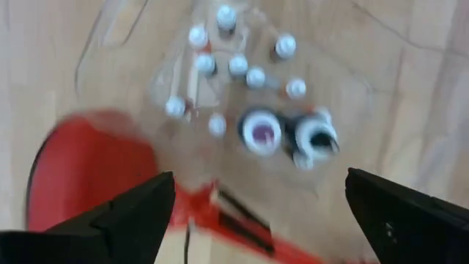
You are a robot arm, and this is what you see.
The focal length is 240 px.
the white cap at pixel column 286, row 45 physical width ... 2 centimetres.
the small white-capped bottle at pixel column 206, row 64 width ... 2 centimetres.
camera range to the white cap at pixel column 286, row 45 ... 21 centimetres.
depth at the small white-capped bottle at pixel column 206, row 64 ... 23 centimetres.
